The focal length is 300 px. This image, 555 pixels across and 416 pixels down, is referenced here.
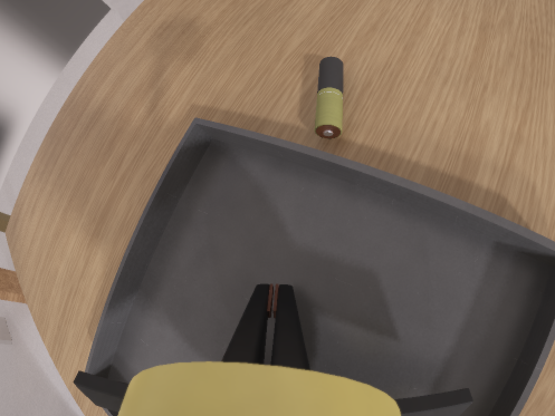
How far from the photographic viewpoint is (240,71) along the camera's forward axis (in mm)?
203

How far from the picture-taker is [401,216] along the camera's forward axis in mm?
125

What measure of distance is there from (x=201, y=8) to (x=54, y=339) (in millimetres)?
366

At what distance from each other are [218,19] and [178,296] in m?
0.248

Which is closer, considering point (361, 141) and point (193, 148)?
point (361, 141)

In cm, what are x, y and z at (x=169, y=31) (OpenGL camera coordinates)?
(-12.4, 19.7, -28.1)

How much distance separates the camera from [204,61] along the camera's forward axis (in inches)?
8.90

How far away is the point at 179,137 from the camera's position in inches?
8.03

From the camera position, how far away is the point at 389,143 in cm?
14.1

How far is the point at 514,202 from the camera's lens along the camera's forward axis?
10.7 centimetres

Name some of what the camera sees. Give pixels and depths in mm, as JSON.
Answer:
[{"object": "tray", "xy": [355, 277], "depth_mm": 124}, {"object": "battery", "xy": [329, 98], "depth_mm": 147}]

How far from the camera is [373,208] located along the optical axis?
131mm

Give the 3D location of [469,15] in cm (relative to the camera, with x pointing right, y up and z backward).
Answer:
(12.9, 13.8, -14.7)

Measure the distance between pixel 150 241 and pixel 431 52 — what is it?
0.206 m

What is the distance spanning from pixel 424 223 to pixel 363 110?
2.80 inches

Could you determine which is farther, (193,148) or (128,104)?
(128,104)

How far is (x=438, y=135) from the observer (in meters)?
0.132
